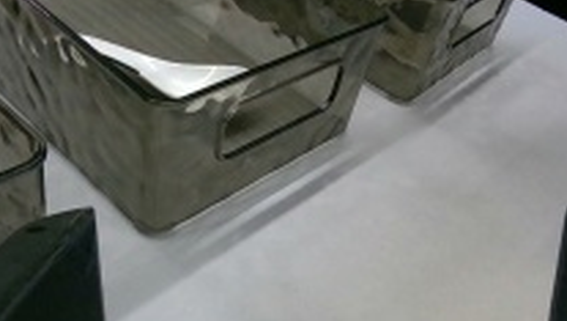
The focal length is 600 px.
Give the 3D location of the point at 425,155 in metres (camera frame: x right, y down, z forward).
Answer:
(0.086, -0.003, 0.359)

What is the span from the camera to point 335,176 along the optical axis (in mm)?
327

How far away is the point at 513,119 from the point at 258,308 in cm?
24.8

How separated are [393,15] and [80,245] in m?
0.31

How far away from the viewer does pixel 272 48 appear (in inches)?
15.00

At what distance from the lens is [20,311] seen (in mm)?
71

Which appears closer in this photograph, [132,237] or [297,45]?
[132,237]

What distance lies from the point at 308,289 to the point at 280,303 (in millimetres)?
16

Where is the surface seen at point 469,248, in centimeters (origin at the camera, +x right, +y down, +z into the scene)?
(9.7, 4.6, 30.6)

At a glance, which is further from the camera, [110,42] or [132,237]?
[110,42]

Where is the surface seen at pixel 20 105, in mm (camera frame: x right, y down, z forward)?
(-135, -28, 307)

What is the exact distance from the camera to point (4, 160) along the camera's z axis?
0.22 meters

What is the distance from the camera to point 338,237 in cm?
29.3

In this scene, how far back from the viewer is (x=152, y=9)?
42.0 cm

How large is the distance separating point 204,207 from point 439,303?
12.0 centimetres

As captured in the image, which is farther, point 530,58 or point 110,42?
point 530,58

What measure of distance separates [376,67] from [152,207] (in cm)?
19.9

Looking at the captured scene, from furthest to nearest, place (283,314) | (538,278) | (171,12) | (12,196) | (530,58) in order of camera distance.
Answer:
(530,58) > (171,12) > (538,278) > (283,314) > (12,196)

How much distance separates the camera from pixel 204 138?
0.820 ft

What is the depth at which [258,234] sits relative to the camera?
28.4 centimetres

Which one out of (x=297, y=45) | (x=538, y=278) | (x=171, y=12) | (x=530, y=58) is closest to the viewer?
(x=538, y=278)

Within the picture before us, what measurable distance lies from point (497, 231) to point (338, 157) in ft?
0.31

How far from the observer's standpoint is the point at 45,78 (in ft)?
0.90
